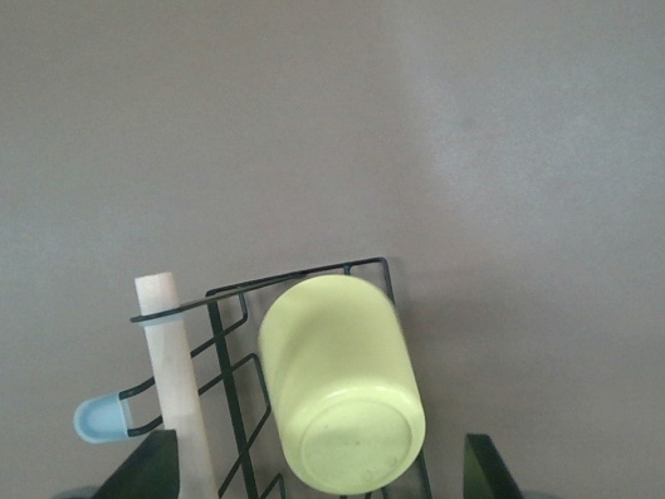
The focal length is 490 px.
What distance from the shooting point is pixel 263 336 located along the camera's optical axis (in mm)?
232

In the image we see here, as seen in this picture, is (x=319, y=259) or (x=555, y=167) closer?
(x=555, y=167)

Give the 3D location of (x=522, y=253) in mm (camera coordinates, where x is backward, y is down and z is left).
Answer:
(-308, 2, -123)

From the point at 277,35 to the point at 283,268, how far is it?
0.160 meters

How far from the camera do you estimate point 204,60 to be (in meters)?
0.353

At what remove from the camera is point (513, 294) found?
31.0 cm

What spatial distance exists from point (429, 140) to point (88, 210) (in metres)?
0.258

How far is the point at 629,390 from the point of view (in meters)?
0.295

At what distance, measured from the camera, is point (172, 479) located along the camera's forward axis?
0.480 ft

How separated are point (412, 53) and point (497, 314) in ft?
0.591

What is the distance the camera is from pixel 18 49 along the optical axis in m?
0.386

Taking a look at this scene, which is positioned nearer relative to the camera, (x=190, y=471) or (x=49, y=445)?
(x=190, y=471)

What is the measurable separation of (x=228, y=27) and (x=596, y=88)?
249 mm

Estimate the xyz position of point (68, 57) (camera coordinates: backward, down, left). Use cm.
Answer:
(-37.7, -14.4, 19.7)

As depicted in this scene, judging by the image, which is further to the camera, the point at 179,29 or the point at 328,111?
the point at 179,29

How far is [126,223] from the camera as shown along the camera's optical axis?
14.58 inches

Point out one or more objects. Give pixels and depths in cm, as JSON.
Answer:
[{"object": "yellow cup", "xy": [343, 385], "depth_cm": 17.5}]

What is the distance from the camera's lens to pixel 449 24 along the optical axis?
314mm
